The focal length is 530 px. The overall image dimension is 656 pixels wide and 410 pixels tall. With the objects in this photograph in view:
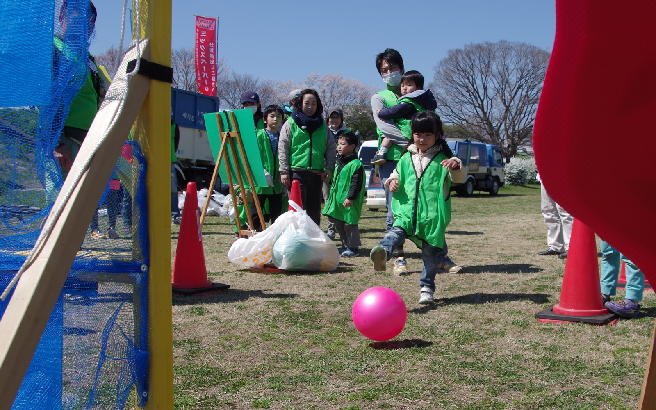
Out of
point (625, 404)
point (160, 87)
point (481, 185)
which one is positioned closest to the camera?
point (160, 87)

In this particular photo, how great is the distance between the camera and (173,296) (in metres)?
4.01

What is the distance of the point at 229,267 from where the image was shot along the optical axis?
17.6 feet

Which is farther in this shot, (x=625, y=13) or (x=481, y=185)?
(x=481, y=185)

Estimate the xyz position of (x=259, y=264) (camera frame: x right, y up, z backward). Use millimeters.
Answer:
(-674, -581, -5168)

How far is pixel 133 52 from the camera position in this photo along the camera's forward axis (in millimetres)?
1475

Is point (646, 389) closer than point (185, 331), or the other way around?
point (646, 389)

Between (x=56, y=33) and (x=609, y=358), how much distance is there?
8.96ft

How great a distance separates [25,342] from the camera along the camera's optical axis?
1.16m

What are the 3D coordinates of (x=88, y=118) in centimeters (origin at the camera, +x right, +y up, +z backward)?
(-129, 47, -284)

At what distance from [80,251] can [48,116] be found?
45 centimetres

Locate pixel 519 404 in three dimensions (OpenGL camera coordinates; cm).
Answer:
(74, -78, -205)

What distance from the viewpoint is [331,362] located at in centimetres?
254

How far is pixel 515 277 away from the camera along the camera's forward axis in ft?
15.7

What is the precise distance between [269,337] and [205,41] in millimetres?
23105

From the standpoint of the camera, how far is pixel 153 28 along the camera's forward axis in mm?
1475

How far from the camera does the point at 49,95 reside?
1642 mm

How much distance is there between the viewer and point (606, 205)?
783 millimetres

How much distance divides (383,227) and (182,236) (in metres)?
5.94

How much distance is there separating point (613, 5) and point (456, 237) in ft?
25.3

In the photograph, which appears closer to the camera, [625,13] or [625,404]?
[625,13]

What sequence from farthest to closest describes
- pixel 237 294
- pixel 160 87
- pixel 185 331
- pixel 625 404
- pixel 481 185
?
pixel 481 185 > pixel 237 294 > pixel 185 331 > pixel 625 404 > pixel 160 87

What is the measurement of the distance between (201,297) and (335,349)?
5.15 ft
